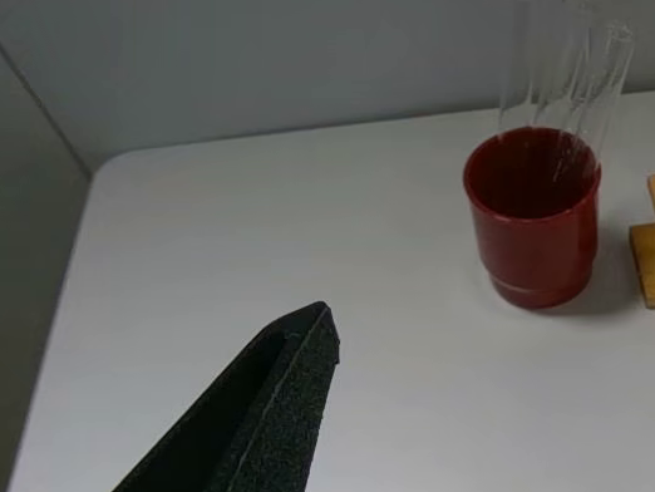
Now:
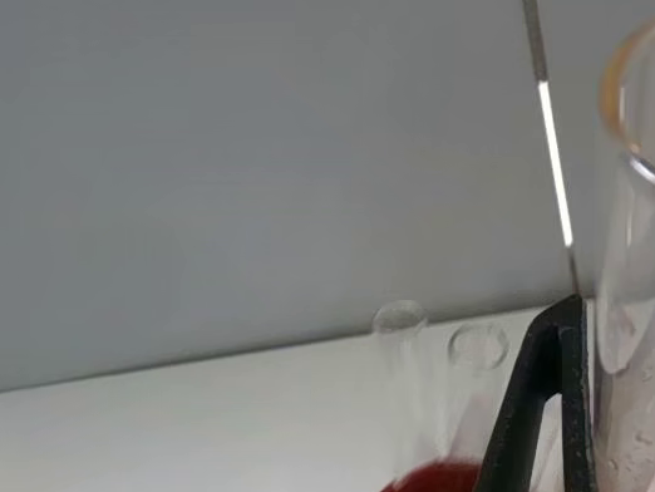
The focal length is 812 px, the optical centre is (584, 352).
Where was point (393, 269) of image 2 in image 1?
[463, 49]
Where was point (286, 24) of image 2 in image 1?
out of view
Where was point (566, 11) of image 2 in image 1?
out of view
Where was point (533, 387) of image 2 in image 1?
on the gripper
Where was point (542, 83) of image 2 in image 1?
out of view
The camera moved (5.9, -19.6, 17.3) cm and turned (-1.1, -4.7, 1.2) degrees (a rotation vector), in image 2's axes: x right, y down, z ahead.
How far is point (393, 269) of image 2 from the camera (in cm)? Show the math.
Same point in image 1: (463, 49)
Lens distortion: small
Corrected for the turn = (463, 49) rotated by (1.1, 4.7, -1.2) degrees = (523, 36)
Parallax in y = 36 - 269 = -233 px
Pixels from centre = 36 - 352 = -316 px
Depth = (focal length * move down - pixels from centre * move ahead) / parallax = (812 * (-19.6) - (-316) * 17.3) / (-233) = (-15915.2 - (-5466.8)) / (-233) = -10448.4 / (-233) = 44.8 cm
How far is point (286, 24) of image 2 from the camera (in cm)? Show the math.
Same point in image 1: out of view, so can't triangulate
Depth by eye ≈ 31.7 cm
